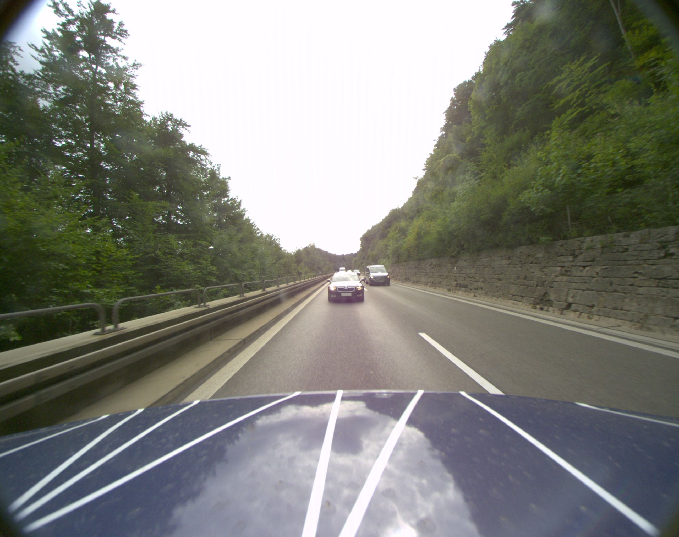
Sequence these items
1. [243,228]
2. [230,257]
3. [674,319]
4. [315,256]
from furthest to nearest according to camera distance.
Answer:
1. [315,256]
2. [243,228]
3. [230,257]
4. [674,319]

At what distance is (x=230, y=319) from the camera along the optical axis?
5.85 m

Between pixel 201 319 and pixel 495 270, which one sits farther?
pixel 495 270

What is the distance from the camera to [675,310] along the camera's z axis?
4690 mm

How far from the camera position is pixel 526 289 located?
859 cm

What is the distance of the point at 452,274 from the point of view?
14.7m

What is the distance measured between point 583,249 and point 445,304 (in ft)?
16.1

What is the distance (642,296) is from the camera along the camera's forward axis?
17.2ft

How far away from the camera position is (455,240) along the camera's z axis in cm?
1493

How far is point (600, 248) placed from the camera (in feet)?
20.9

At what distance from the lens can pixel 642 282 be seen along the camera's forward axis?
5351 millimetres

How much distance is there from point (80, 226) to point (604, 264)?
49.6 feet

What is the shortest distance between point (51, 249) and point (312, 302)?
887cm

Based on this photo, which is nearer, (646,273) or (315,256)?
(646,273)

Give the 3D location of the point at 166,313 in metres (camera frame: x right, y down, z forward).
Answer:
(-7.87, 1.92, 10.78)

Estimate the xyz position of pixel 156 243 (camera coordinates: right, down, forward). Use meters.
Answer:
(-10.01, -1.51, 12.97)

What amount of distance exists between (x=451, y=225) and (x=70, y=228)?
1706cm

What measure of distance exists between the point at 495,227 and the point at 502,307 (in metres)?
3.83

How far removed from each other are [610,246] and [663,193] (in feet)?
4.60

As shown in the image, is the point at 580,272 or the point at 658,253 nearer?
the point at 658,253

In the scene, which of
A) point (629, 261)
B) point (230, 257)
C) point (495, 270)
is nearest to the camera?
point (629, 261)

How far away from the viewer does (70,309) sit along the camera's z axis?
20.7 ft

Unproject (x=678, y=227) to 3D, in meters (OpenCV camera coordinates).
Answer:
(7.21, -0.92, 5.09)
